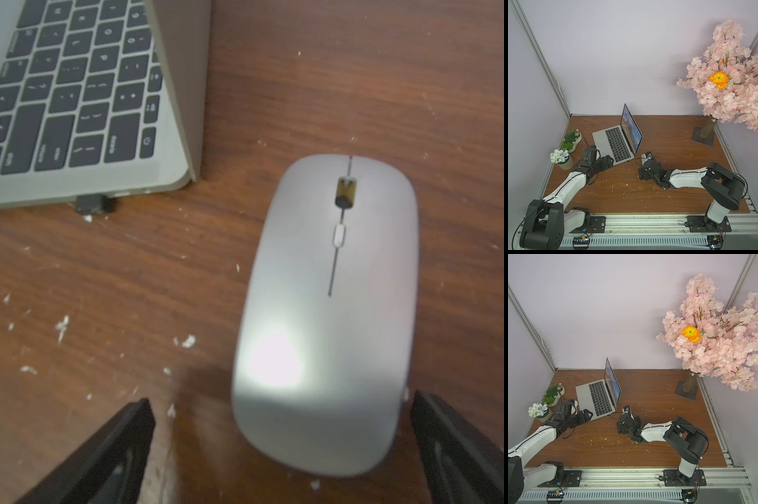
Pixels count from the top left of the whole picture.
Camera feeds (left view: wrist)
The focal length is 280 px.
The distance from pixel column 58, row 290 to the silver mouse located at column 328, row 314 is 12.6 centimetres.
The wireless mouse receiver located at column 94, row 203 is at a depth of 14.1 centimetres.
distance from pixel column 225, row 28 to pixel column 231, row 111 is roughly 6.0 centimetres
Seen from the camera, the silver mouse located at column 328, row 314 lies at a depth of 9.0 centimetres.
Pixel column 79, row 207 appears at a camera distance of 14.2 centimetres.
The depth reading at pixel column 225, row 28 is 17.3 centimetres.
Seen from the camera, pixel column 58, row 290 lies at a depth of 14.0 centimetres.
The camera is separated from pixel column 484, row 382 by 9.4 centimetres.
